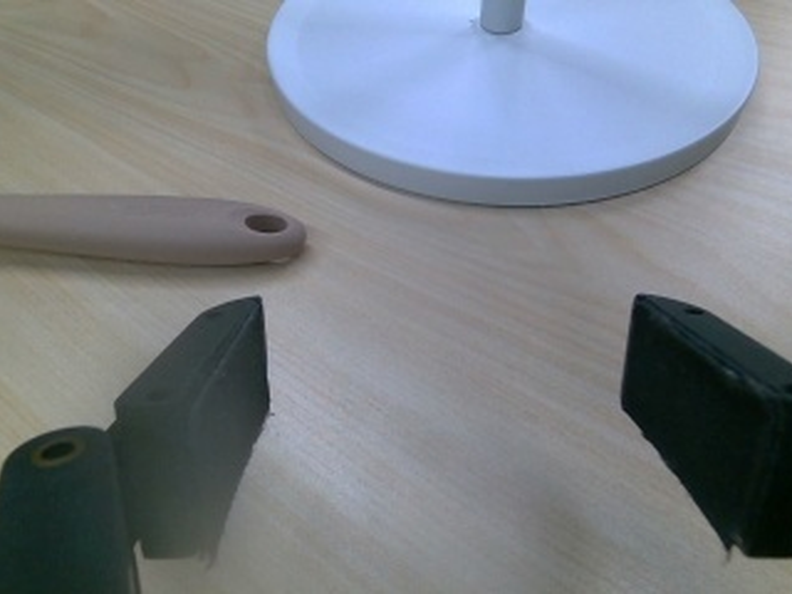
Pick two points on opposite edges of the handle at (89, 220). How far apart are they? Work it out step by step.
Real size ~ 1.9 cm
Edge pixels: (89, 252), (90, 195)
Size in pixels = sqrt((90 - 89)**2 + (252 - 195)**2) = 57 px
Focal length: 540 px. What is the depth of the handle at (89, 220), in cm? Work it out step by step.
Distance from the camera = focal length * real size / size in pixels = 540 * 1.9 / 57 = 18.0 cm
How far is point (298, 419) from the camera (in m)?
0.14
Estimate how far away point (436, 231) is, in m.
0.18
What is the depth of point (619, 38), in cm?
22.7
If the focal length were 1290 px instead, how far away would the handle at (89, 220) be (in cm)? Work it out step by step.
Distance from the camera = focal length * real size / size in pixels = 1290 * 1.9 / 57 = 43.0 cm
